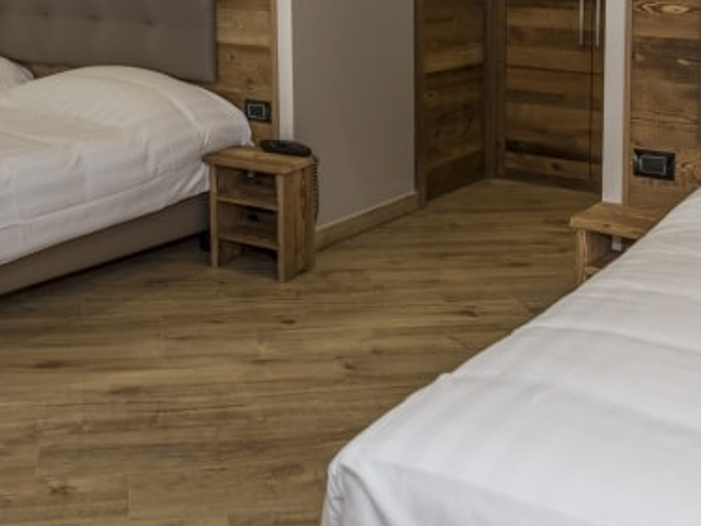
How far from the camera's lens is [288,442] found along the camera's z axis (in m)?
3.03

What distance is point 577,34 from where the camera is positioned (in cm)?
555

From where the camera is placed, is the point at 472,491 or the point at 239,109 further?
the point at 239,109

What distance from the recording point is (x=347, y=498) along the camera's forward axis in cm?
178

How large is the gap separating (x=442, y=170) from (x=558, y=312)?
3.24m

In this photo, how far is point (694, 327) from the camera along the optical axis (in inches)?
85.6

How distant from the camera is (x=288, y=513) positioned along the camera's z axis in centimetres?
267

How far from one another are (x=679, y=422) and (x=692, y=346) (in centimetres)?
33

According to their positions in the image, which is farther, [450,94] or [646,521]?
[450,94]

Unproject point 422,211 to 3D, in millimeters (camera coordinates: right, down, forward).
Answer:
(314, -228, 5293)

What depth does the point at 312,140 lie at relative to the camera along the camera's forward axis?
458 centimetres

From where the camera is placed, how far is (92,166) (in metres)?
3.96

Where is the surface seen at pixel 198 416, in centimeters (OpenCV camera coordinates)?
(-41, 41, 318)

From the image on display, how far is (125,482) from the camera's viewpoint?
2813 millimetres

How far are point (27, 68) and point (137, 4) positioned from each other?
2.73 ft

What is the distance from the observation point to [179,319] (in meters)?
3.94

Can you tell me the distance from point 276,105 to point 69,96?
31.1 inches

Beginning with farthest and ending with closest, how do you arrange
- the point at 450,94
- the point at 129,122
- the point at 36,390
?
the point at 450,94, the point at 129,122, the point at 36,390

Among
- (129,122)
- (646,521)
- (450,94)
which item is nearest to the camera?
(646,521)

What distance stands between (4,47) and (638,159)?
2940mm

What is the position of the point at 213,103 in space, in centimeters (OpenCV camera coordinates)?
(-52, -61, 449)

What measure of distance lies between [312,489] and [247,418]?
445 millimetres

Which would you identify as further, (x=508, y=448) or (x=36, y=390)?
(x=36, y=390)
